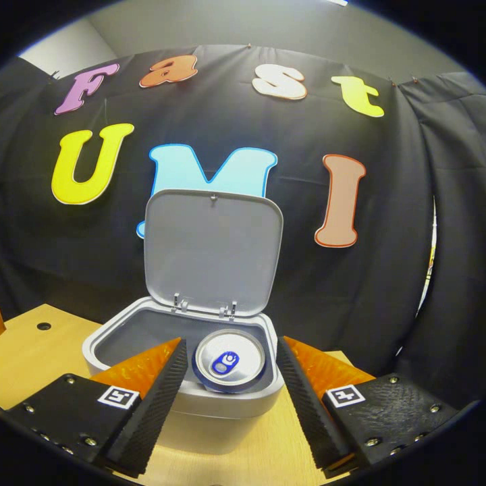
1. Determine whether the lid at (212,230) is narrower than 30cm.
yes
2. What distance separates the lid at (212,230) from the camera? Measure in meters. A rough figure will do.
About 0.28m.
